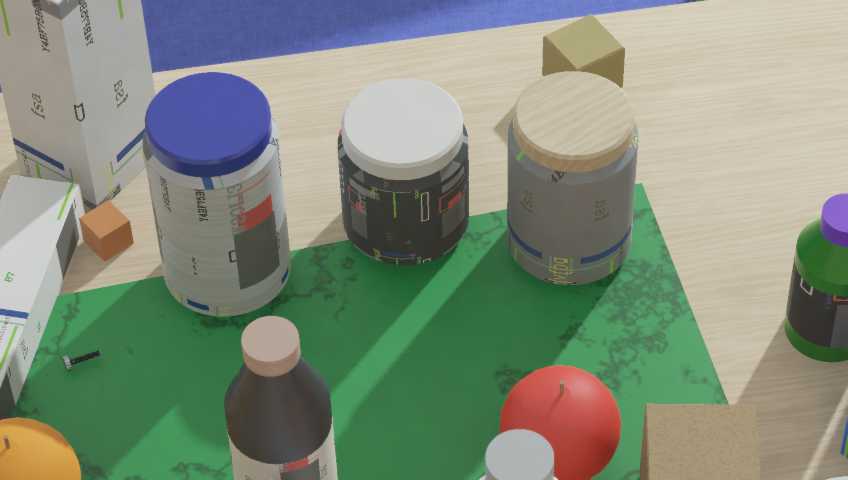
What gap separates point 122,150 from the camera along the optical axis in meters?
1.546

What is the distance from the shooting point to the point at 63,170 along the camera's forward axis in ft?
5.064

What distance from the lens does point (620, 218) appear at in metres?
1.469

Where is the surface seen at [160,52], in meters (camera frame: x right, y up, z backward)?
(-0.324, 0.231, -2.965)

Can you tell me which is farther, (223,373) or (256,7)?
(256,7)

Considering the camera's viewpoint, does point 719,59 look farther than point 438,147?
Yes

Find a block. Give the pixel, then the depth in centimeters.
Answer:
[584, 50], 158.6 centimeters

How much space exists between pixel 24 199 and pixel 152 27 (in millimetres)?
1501

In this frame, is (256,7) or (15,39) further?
(256,7)

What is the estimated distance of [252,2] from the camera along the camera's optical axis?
301.8cm

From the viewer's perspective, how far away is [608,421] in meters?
1.374

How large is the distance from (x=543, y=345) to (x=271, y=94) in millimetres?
279

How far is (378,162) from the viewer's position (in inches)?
56.99

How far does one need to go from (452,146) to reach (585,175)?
0.086 meters

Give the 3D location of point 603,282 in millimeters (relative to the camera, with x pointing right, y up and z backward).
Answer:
(112, -27, -1506)

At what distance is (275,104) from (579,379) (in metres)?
0.345

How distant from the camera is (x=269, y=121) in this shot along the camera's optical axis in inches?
55.30

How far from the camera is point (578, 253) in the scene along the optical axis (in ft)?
4.837

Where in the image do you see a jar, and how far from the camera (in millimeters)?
(404,171), 1448 millimeters
